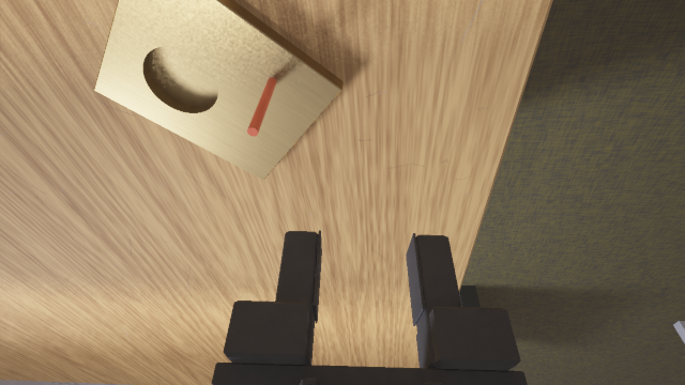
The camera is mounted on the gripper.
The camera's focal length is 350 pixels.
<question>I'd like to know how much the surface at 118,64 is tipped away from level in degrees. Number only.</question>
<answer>0</answer>
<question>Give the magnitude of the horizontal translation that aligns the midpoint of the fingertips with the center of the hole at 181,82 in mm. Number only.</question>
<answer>95</answer>
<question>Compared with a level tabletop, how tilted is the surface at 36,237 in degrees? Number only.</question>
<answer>0</answer>
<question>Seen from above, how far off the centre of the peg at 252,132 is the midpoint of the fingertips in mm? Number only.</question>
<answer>54</answer>
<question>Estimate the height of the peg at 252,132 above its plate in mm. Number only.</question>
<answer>41</answer>
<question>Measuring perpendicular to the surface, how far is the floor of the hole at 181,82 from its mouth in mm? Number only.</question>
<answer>6</answer>
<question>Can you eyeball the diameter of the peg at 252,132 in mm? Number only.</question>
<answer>4</answer>
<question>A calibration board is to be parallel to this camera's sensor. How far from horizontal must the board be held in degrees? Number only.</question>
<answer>46</answer>
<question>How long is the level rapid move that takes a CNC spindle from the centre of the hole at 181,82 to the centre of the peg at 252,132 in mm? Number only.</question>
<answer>45</answer>
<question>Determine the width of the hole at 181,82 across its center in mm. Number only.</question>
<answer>36</answer>
